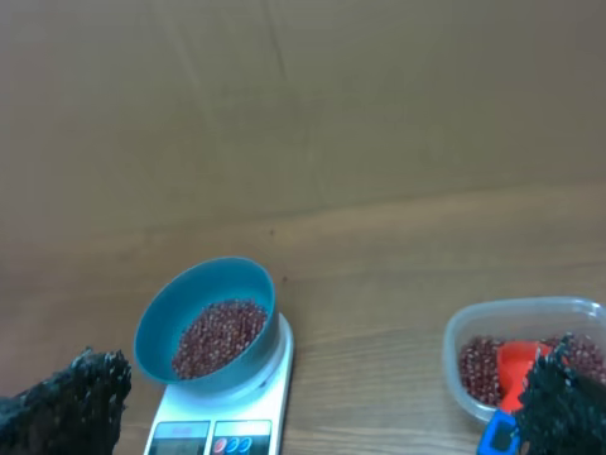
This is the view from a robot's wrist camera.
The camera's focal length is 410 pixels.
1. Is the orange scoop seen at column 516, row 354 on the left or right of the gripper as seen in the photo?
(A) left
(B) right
(B)
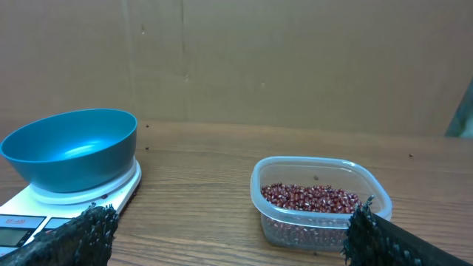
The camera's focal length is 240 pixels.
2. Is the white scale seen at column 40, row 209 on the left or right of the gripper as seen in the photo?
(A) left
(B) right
(A)
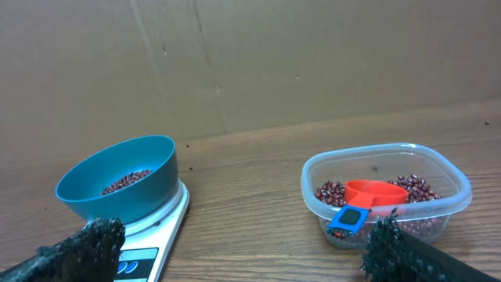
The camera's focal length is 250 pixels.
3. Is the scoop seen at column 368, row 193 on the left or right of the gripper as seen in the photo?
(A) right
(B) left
(A)
